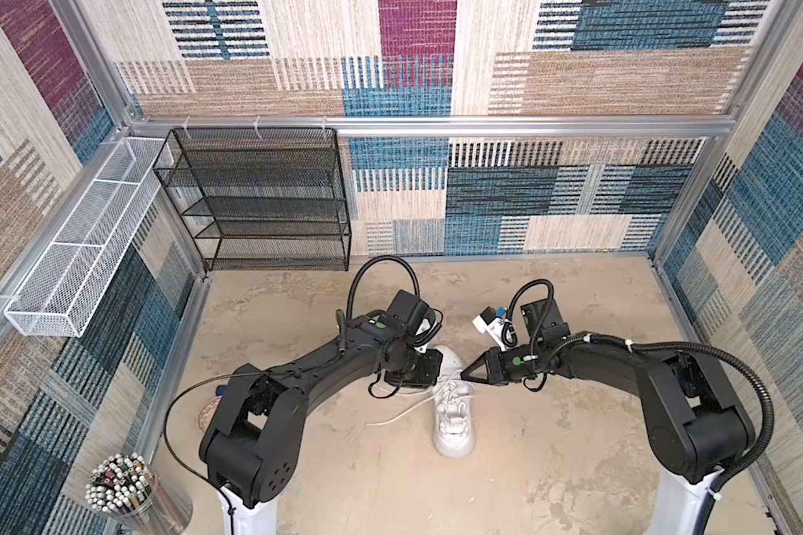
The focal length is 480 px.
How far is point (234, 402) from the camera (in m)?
0.522
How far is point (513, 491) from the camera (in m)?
0.862
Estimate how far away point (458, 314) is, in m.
1.124
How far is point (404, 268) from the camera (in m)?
0.862
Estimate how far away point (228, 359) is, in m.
1.046
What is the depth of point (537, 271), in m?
1.209
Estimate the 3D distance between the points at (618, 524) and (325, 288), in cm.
78.9
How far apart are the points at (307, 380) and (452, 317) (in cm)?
60.8
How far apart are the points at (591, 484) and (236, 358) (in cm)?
76.3
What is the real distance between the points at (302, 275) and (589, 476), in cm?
78.6
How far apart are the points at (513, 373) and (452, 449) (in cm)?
18.0
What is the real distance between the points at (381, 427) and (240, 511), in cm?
41.7
